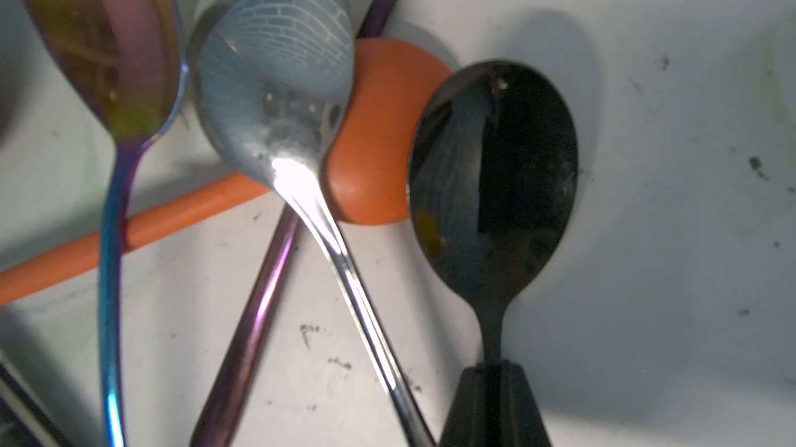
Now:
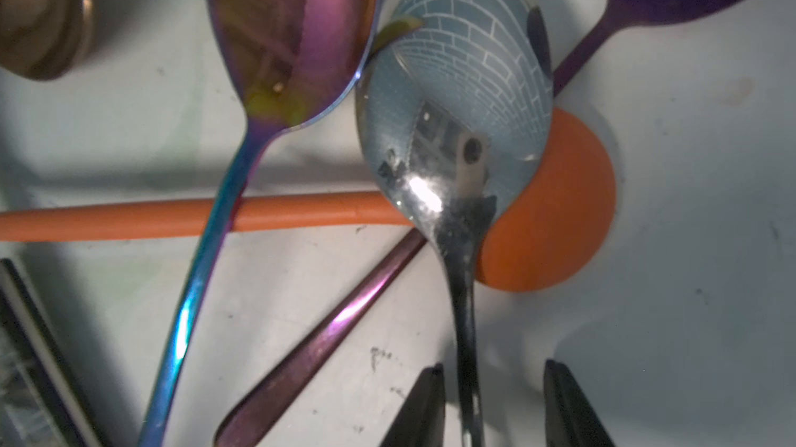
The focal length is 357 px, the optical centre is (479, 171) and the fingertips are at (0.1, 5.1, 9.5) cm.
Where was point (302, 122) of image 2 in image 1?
[159, 129]
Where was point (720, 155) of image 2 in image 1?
[557, 30]
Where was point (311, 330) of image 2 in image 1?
[238, 325]
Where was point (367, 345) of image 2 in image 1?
[295, 325]
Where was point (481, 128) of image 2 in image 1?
[317, 88]
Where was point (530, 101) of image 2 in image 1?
[344, 45]
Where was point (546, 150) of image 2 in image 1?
[356, 82]
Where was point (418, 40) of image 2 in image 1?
[244, 20]
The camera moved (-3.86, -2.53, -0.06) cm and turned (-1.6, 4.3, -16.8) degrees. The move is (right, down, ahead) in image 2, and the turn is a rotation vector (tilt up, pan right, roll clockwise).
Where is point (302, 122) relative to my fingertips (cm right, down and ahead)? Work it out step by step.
Match in image 1: (159, 129)
Lens distortion: small
Without the rotation = (159, 129) rotated by (1.6, -4.3, 16.8) degrees = (135, 13)
Shift in x = 135 − 302 = -167 px
Pixels from centre = 135 − 479 = -344 px
Depth = (focal length × move right − pixels from centre × move ahead) ÷ shift = (357 × (-3.86) − (-344) × (-0.06)) ÷ (-167) = (-1378.02 − 20.64) ÷ (-167) = -1398.66 ÷ (-167) = 8.4 cm
Right of the camera = (x − centre x) × depth ÷ focal length = (302 − 479) × 8.4 ÷ 357 = -4.2 cm
Down from the camera = (y − centre y) × depth ÷ focal length = (122 − 171) × 8.4 ÷ 357 = -1.2 cm
From the fingertips = (right, down, depth) − fingertips = (-4.2, -1.2, 8.4) − (0.1, 5.1, 9.5) = (-4.3, -6.3, -1.1) cm
Is that point where the fingertips would close? no
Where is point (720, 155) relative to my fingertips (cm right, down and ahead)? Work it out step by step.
Match in image 1: (557, 30)
Lens distortion: small
Without the rotation = (557, 30) rotated by (1.6, -4.3, 16.8) degrees = (569, 46)
Shift in x = 569 − 720 = -151 px
Pixels from centre = 569 − 479 = 90 px
Depth = (focal length × move right − pixels from centre × move ahead) ÷ shift = (357 × (-3.86) − 90 × (-0.06)) ÷ (-151) = (-1378.02 − (-5.4)) ÷ (-151) = -1372.62 ÷ (-151) = 9.1 cm
Right of the camera = (x − centre x) × depth ÷ focal length = (720 − 479) × 9.1 ÷ 357 = 6.1 cm
Down from the camera = (y − centre y) × depth ÷ focal length = (155 − 171) × 9.1 ÷ 357 = -0.4 cm
From the fingertips = (right, down, depth) − fingertips = (6.1, -0.4, 9.1) − (0.1, 5.1, 9.5) = (6.0, -5.5, -0.4) cm
Is that point where the fingertips would close? no
